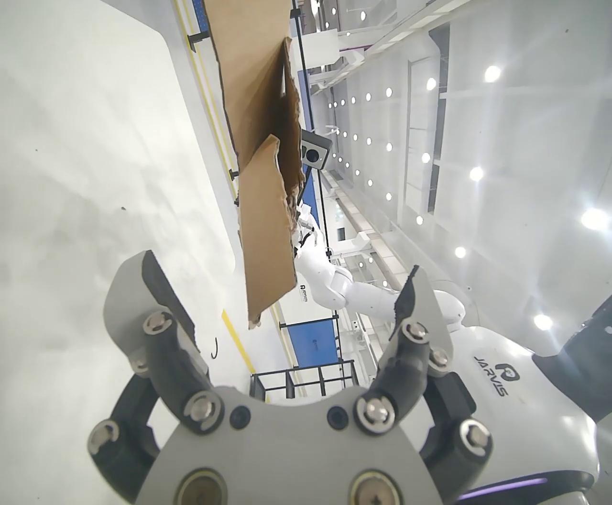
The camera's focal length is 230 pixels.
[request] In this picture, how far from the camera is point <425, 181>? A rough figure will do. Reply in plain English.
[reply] 4.8m, roughly.
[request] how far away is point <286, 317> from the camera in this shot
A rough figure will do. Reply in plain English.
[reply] That's 4.0m.
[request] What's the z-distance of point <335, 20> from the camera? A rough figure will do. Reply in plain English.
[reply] It's 4.5m away.
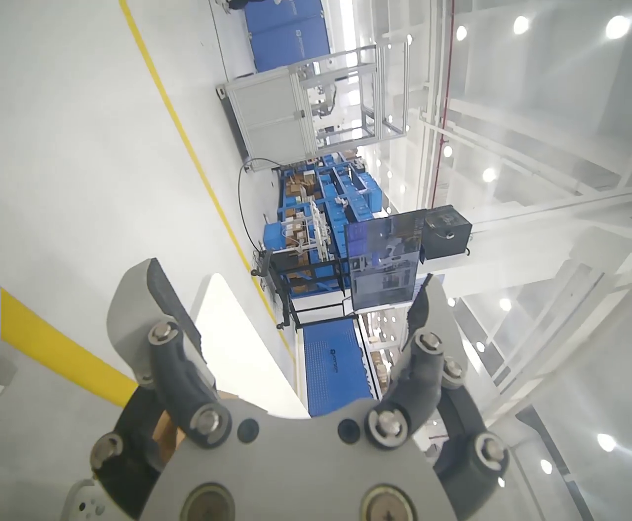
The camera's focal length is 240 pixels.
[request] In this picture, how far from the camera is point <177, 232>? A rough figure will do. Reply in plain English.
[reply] 1.3m, roughly.
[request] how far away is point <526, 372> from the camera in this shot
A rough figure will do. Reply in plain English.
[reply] That's 3.9m.
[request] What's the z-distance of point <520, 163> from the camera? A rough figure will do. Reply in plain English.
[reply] It's 3.8m away.
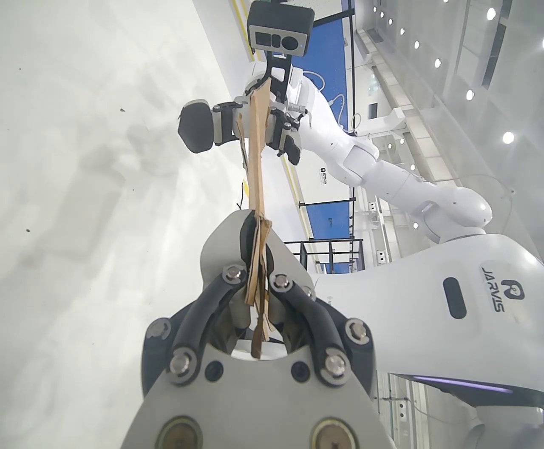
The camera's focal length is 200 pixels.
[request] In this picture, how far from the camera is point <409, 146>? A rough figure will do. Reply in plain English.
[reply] 5.0m, roughly.
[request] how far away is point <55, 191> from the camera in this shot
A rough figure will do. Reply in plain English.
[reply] That's 0.2m.
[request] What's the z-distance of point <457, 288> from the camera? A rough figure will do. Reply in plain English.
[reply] It's 0.3m away.
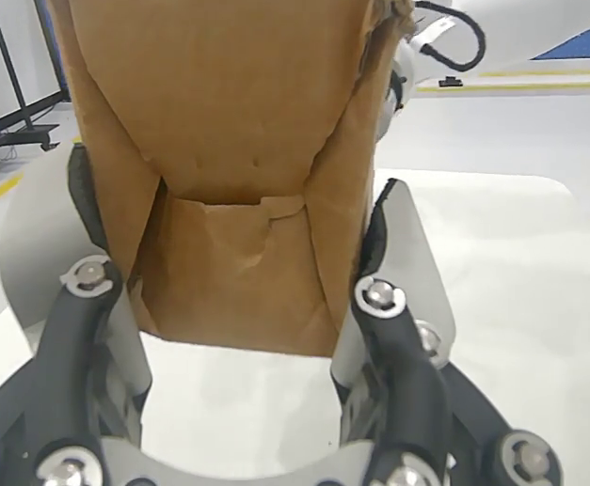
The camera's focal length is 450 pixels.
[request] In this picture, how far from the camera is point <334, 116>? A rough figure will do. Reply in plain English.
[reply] 0.1m, roughly.
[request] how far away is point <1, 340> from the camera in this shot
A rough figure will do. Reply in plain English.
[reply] That's 0.4m.
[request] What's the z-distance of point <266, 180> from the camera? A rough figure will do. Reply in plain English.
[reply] It's 0.1m away.
